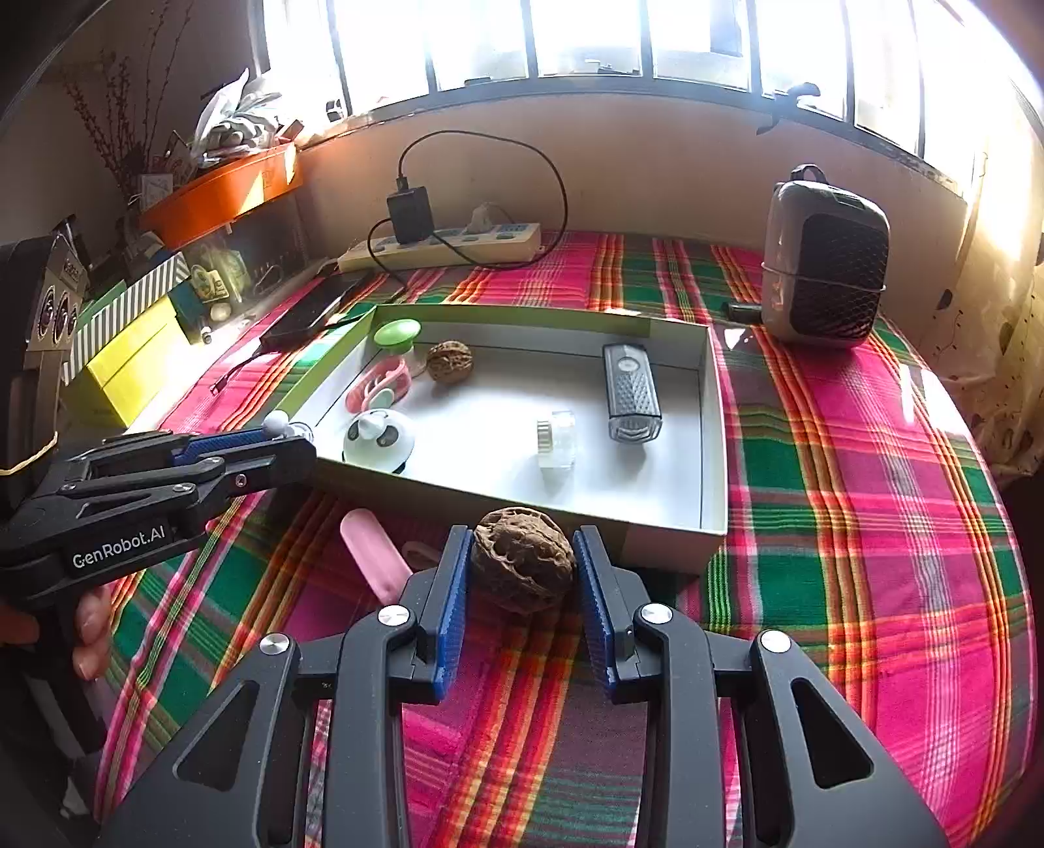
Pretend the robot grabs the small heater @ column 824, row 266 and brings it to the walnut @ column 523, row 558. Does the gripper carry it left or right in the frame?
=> Left.
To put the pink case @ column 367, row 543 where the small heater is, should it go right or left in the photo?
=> Right.
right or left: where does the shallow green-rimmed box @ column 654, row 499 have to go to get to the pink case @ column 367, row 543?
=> Left.
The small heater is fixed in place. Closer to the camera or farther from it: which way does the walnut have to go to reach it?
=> Farther.
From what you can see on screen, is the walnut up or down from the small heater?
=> Down.
